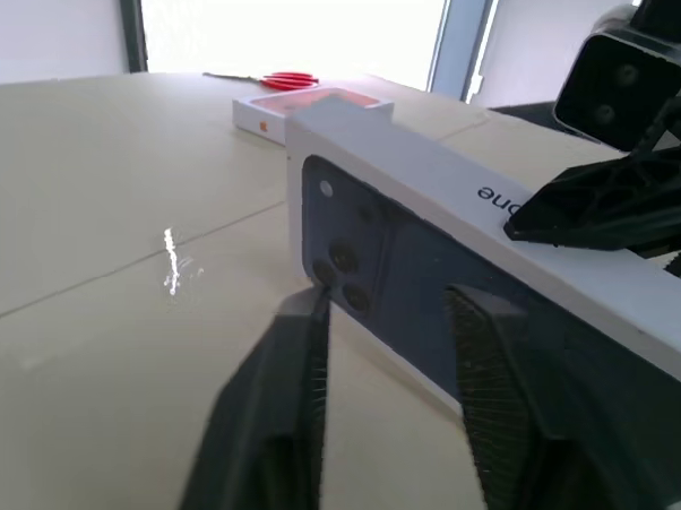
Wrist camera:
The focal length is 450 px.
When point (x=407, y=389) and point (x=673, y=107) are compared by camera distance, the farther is point (x=407, y=389).
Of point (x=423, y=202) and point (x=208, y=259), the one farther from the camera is point (x=208, y=259).
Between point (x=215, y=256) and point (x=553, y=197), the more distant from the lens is point (x=215, y=256).
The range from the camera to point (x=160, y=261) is twenty-seven centimetres.
